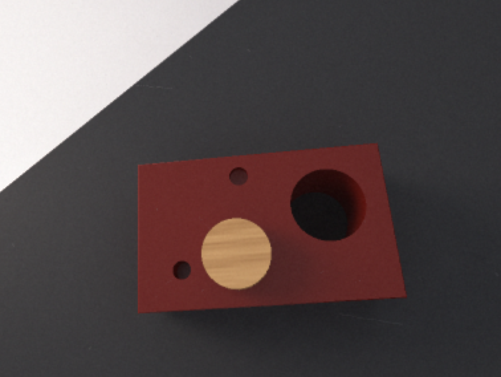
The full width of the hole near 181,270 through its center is 1 centimetre.
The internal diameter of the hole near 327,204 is 4 centimetres.
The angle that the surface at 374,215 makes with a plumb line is 90°.
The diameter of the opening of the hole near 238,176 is 1 centimetre.
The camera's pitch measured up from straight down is 16°.
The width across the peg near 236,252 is 4 centimetres.
